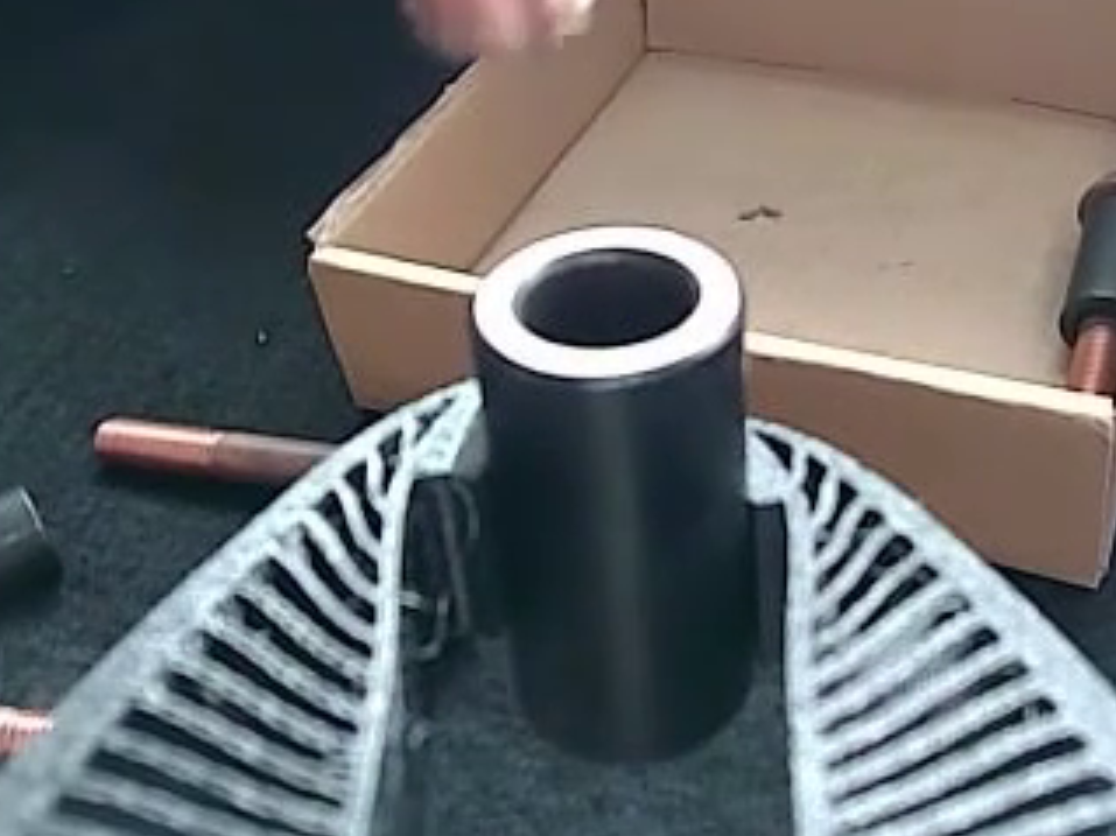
1. Give me the longest visible dimension of the sleeve.
Tip to tip, the sleeve measures about 1.6 inches.
2. Would the sleeve make it through a 2 inches-wide passage?
yes
